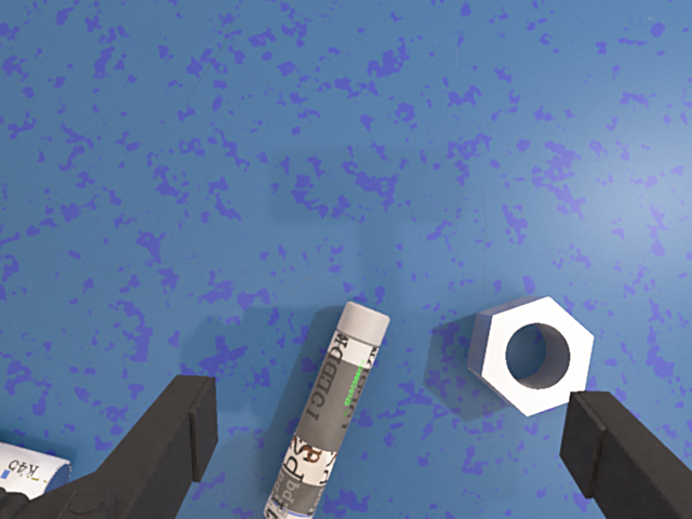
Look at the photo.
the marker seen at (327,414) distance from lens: 18.1 centimetres.
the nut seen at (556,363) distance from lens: 19.3 centimetres.
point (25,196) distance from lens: 19.7 centimetres.
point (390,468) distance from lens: 19.8 centimetres.
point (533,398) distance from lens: 18.2 centimetres.
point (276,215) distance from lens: 20.1 centimetres.
